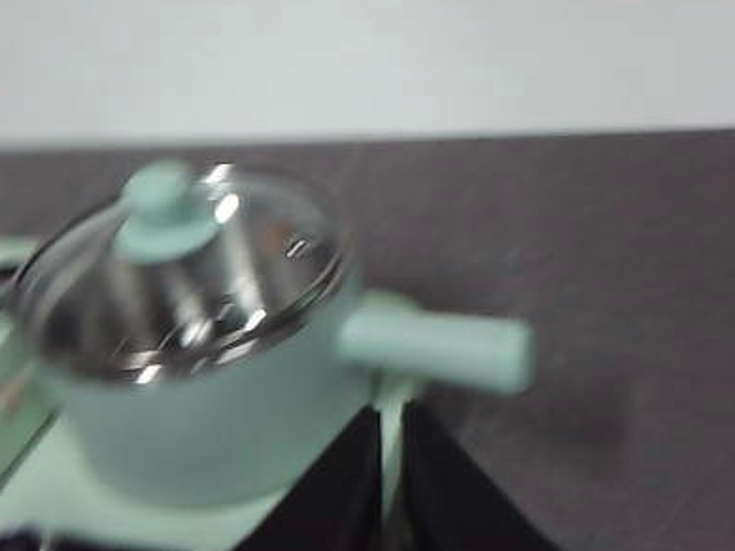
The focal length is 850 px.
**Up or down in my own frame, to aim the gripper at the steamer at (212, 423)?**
down

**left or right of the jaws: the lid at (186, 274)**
left

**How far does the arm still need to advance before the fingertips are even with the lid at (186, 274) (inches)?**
9.6 inches

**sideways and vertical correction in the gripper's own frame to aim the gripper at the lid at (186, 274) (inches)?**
left 3.6 inches, down 3.3 inches

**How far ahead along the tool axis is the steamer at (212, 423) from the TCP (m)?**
0.198 meters

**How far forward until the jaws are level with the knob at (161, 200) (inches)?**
9.9 inches

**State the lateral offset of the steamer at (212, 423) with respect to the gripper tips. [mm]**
left 73 millimeters

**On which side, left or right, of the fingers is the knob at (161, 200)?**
left

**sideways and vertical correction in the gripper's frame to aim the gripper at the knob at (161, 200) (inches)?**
left 3.9 inches, down 2.0 inches

